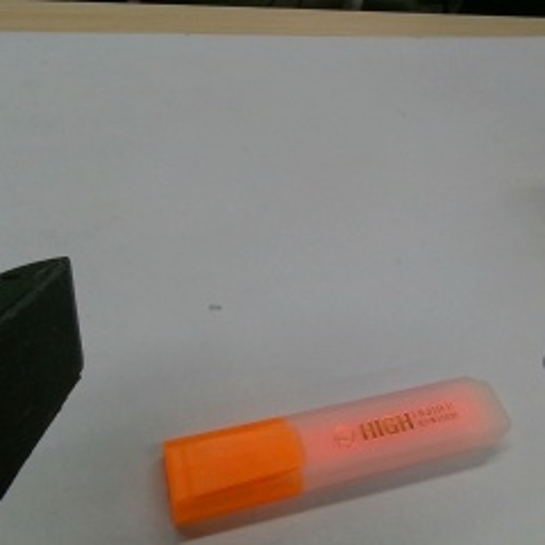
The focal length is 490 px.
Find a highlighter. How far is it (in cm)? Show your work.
Location: (244, 466)
Edges: (325, 408), (343, 480)
Size in the image = √((343 - 325)² + (480 - 408)²) = 74 px
Real size ≈ 2.4 cm
Depth = focal length · real size / size in the image = 490 · 2.4 / 74 = 15.9 cm
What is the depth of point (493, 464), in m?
0.178
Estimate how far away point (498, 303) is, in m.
0.231
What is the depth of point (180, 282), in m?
0.205
